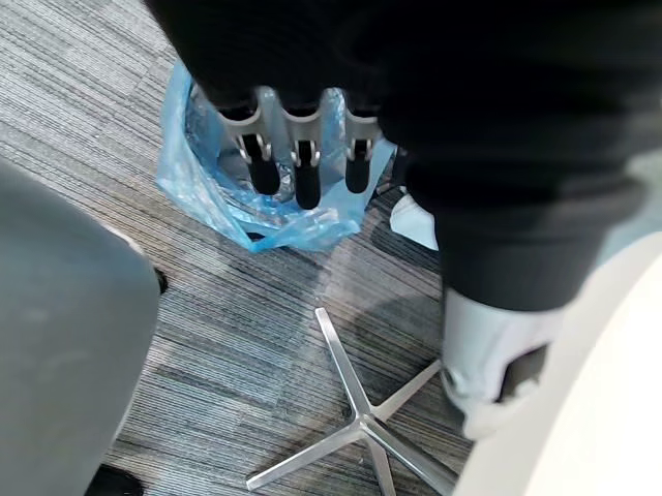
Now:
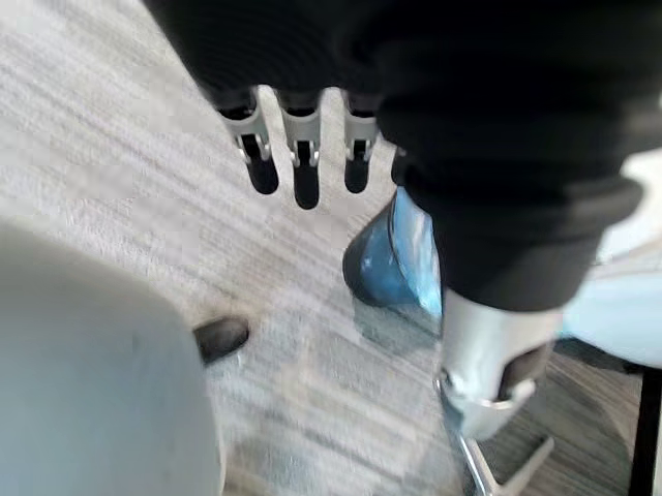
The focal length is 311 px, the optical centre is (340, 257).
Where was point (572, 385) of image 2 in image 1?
hidden
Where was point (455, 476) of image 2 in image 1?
[333, 400]
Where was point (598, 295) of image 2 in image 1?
hidden
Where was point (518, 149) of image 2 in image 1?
on the gripper
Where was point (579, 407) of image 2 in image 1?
hidden
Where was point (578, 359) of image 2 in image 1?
hidden
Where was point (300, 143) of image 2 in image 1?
on the gripper
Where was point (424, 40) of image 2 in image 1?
on the gripper
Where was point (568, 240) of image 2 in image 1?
on the gripper
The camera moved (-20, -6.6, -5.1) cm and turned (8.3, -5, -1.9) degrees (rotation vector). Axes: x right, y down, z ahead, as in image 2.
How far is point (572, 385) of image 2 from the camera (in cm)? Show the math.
Same point in image 1: hidden, so can't triangulate
Depth ≈ 77.2 cm
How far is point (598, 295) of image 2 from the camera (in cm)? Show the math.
Same point in image 1: hidden, so can't triangulate
Depth ≈ 46.4 cm
